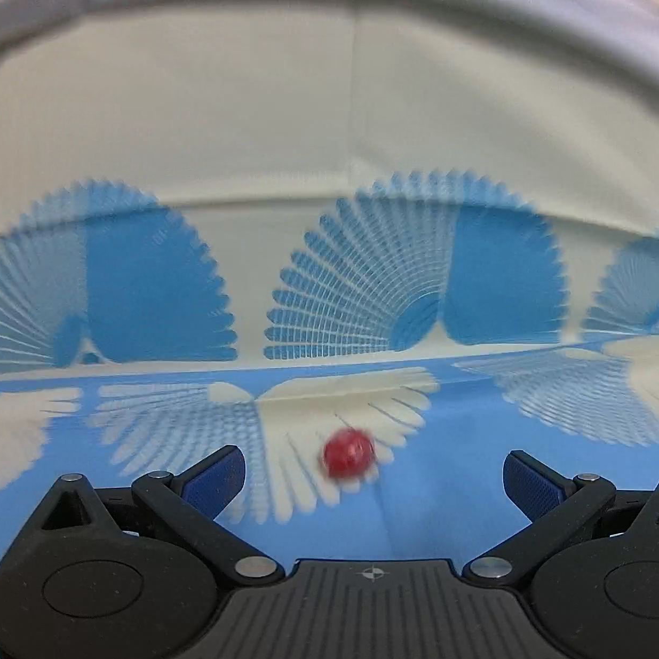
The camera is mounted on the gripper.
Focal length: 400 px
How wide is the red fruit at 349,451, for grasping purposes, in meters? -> 0.031 m
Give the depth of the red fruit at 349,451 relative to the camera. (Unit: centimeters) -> 22.4 cm
